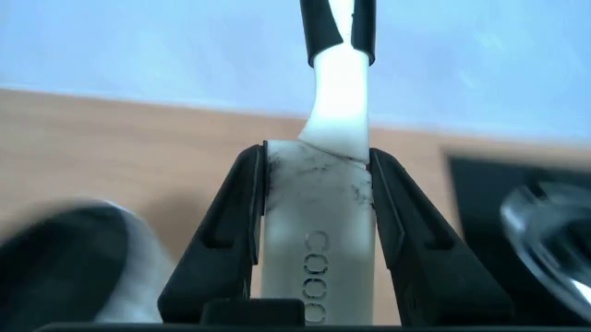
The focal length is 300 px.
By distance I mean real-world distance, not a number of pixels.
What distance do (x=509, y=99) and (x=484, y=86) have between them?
5.6 centimetres

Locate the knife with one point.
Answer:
(337, 92)

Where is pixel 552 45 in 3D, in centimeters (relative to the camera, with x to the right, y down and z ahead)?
(41.5, -19.2, 47.1)

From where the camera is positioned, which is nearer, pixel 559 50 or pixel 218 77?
pixel 559 50

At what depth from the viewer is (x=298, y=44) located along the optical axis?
1.835 ft

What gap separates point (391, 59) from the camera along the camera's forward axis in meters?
0.541

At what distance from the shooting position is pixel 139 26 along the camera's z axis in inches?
24.07

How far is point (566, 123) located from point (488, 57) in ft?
0.697

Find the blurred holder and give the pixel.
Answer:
(74, 258)

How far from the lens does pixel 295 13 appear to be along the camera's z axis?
0.512m

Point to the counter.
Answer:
(138, 138)

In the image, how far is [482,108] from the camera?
22.39 inches

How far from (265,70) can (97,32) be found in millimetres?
381

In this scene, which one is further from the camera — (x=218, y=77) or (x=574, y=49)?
(x=218, y=77)

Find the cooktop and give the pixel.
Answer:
(476, 194)

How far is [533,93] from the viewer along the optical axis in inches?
20.81

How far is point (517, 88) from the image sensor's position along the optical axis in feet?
1.733

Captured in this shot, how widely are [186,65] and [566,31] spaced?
0.681 metres

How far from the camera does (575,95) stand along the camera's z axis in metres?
0.515

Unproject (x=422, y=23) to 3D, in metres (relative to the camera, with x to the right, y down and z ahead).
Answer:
(0.214, -0.236, 0.491)
